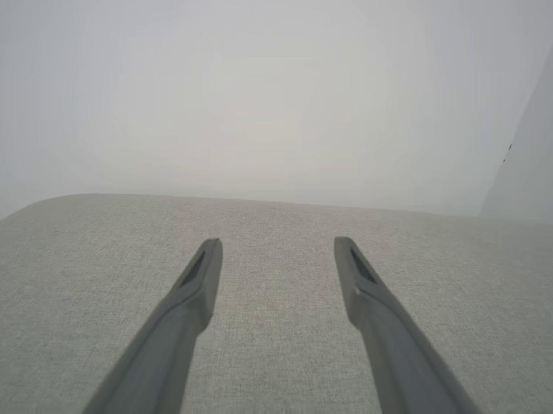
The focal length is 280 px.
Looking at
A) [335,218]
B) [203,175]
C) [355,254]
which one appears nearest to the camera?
[355,254]

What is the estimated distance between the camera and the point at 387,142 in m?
0.645

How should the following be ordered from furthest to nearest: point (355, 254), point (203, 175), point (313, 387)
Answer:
point (203, 175)
point (313, 387)
point (355, 254)

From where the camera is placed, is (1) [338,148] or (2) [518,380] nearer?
(2) [518,380]

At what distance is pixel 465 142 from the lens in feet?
2.173

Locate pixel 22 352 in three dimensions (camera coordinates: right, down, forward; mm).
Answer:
(-202, 117, 221)

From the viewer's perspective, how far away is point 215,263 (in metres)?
0.094

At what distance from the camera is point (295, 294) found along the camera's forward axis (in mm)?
291

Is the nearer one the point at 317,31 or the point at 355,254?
the point at 355,254

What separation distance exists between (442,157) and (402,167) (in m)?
0.104

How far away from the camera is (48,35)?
0.490 m

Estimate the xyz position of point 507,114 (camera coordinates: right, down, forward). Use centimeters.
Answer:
(55.6, -22.3, 63.9)

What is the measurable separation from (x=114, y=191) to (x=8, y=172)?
0.228 metres

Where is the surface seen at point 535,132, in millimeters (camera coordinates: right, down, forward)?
(650, -187, 663)

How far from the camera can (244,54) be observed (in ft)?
1.739

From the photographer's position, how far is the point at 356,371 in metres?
0.226

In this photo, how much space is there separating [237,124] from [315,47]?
218 millimetres

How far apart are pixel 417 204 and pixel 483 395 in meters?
0.572

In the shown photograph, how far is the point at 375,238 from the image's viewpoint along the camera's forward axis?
1.308ft

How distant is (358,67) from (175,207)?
451mm

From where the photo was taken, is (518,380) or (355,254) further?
(518,380)

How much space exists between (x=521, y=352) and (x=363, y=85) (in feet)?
1.693

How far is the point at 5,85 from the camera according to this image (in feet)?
1.723
